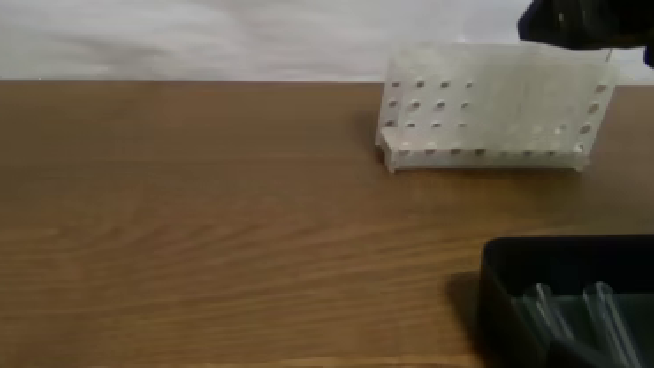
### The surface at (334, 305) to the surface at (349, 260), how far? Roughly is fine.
~4 centimeters

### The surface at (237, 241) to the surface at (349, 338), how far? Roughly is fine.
~11 centimeters

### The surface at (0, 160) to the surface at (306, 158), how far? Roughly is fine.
~26 centimeters

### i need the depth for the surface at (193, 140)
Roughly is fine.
~51 centimeters

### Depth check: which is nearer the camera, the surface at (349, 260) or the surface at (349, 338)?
the surface at (349, 338)

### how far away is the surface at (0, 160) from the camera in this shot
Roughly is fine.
~45 centimeters

